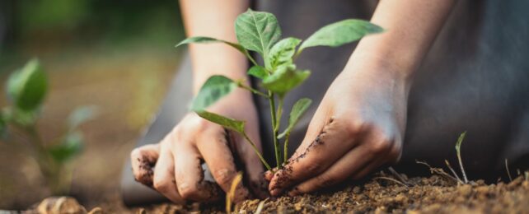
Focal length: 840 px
Prompt: What's the real length of the green leaf at pixel (x=340, y=33), longest dimension?
(A) 26.8 centimetres
(B) 6.0 centimetres
(C) 12.7 centimetres
(D) 56.8 centimetres
Response: (B)

Prompt: What is the maximum extent of the small sprout at pixel (x=272, y=68)?
(A) 15.0 centimetres
(B) 27.2 centimetres
Response: (A)

Prompt: For my lab report, what is the width of the plant stem at pixel (x=274, y=127)?
Response: 0.5 centimetres.

Prompt: Depth of the plant stem at pixel (x=274, y=127) from the viewer?
(A) 68.5 centimetres
(B) 131.6 centimetres
Response: (A)

